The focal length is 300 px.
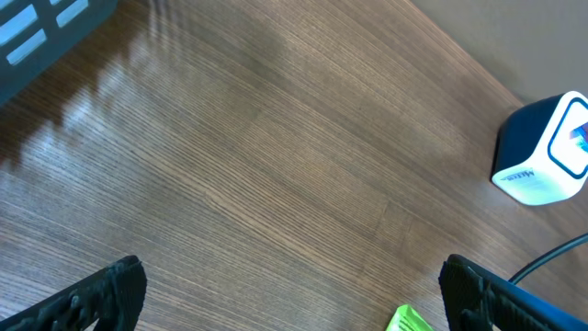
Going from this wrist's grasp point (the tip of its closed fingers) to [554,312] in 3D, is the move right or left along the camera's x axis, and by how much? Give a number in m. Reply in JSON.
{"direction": "right", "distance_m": 0.055}

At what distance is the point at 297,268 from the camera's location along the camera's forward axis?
26.1 cm

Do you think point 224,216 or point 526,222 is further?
point 526,222

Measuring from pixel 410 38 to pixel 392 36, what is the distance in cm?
3.1

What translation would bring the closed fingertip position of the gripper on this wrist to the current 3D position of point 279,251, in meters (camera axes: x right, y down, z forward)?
(-0.012, 0.040, 0.164)

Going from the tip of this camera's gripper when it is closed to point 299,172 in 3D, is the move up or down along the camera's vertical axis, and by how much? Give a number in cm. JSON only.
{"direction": "up", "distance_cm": 2.8}

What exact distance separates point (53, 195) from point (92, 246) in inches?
1.75

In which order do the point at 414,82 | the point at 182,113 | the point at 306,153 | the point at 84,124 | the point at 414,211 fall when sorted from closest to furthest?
the point at 84,124
the point at 182,113
the point at 306,153
the point at 414,211
the point at 414,82

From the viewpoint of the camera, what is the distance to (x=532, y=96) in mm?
461

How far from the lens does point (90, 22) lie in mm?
225

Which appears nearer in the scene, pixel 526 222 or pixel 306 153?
pixel 306 153

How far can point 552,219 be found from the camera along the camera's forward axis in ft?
1.401

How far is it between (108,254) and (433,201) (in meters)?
0.321

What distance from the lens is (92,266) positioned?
0.204 metres

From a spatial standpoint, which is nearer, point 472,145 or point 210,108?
point 210,108

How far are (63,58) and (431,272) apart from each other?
1.281ft

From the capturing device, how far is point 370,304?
0.923 feet

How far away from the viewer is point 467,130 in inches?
15.66

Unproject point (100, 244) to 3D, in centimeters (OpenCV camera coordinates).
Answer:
(-13.7, 5.5, 20.9)

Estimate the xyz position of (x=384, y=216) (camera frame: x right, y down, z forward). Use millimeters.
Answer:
(94, 52, 311)

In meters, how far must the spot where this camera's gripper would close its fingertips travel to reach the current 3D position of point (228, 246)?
0.160

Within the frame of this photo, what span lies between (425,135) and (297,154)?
177 mm

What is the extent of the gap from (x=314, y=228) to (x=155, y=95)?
0.181m

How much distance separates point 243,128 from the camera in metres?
0.272

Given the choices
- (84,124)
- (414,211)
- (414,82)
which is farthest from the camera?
(414,82)

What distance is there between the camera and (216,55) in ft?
0.916

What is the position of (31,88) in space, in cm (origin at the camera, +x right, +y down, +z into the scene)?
(-19.1, -5.6, 21.4)
